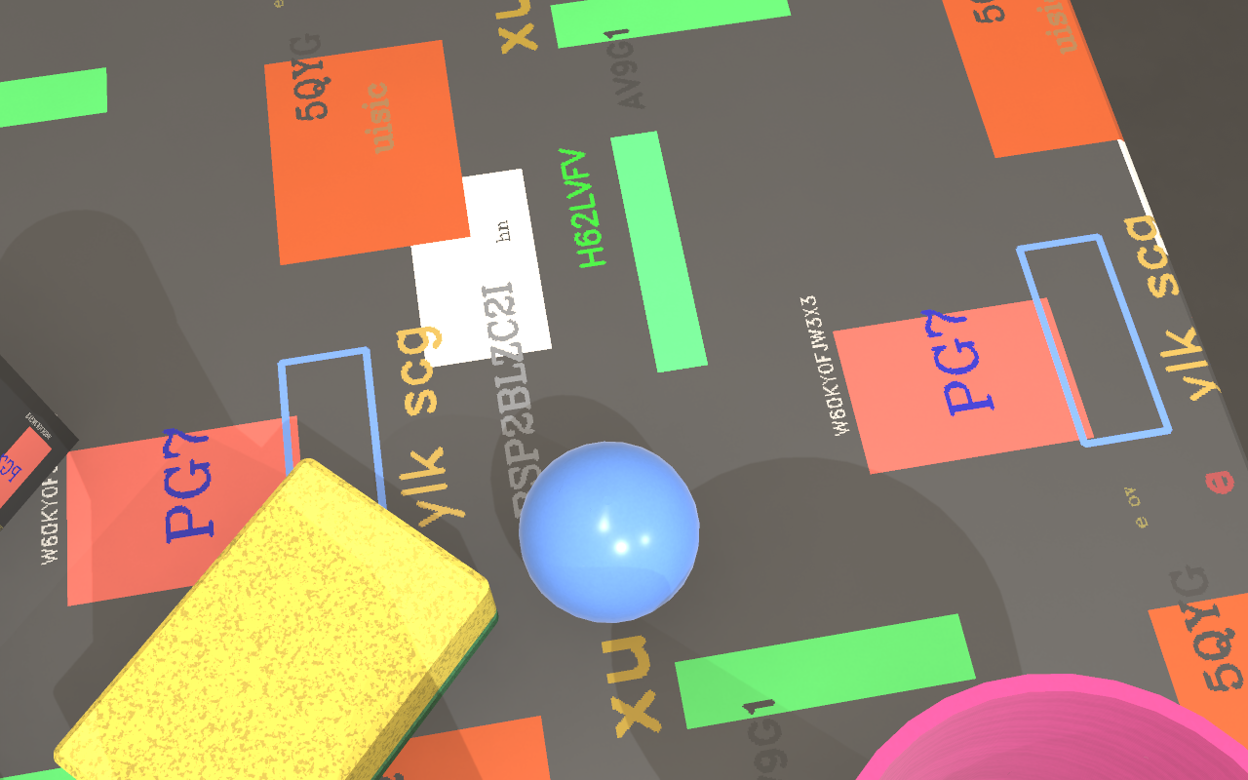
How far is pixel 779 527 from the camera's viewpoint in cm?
35.6

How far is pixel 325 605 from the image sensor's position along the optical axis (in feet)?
1.04

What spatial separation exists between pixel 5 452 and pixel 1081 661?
0.27 metres

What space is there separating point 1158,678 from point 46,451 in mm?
281

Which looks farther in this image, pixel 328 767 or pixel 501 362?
pixel 501 362

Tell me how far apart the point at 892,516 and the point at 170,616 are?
6.95 inches

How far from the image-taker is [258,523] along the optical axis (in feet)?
1.07

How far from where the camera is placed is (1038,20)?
423 millimetres

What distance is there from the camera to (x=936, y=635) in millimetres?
344

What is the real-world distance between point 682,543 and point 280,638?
9.3 cm

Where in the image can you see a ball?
(608, 531)

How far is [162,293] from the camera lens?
1.264 ft

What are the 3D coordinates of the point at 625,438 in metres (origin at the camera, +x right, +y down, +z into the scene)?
(0.000, 0.013, 0.367)

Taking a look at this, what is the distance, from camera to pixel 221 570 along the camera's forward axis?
322 mm

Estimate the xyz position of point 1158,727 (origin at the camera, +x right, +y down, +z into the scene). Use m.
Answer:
(0.092, 0.058, 0.241)

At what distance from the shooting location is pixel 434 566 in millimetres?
322

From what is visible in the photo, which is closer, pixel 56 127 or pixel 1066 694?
pixel 1066 694
